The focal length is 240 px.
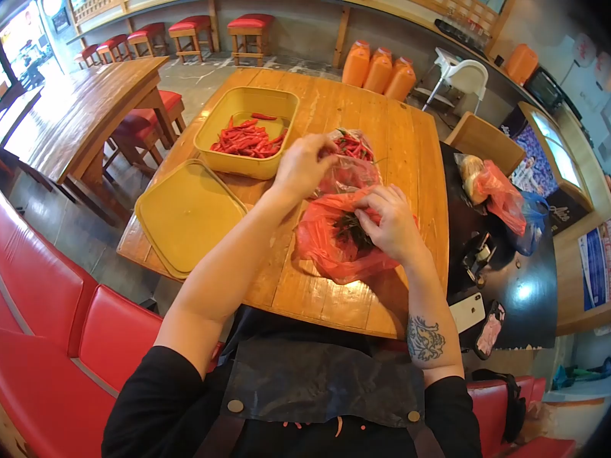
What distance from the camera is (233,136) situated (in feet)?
1.361

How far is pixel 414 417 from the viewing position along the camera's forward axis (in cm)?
18.6

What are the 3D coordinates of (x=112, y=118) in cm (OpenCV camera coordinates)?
(-59.7, -35.1, 48.9)

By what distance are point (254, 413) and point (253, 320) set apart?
40.3 cm

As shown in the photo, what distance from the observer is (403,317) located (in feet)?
1.127

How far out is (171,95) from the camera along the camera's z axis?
0.875m

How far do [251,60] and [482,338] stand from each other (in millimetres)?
2415

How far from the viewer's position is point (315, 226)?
36.4cm

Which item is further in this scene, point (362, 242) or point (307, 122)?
point (307, 122)

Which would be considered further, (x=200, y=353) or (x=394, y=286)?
(x=394, y=286)

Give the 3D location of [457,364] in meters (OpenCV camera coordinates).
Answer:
(0.239, 0.209, 0.264)

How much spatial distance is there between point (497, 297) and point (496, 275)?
6.1 cm

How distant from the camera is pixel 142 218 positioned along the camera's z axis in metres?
0.350

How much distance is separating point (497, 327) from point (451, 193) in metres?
0.408

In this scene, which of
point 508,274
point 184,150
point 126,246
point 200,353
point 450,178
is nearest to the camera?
point 200,353

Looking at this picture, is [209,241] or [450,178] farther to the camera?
[450,178]

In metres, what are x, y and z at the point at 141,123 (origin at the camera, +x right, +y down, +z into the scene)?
(-0.778, -0.512, 0.841)

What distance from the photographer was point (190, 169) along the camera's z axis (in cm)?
39.8

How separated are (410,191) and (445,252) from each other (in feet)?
0.461

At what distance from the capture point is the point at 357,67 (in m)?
1.540

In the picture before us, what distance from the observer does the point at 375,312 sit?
34.3cm

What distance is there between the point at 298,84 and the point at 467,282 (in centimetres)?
65.7

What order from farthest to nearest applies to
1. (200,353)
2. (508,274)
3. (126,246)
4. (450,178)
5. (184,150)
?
(450,178)
(508,274)
(184,150)
(126,246)
(200,353)
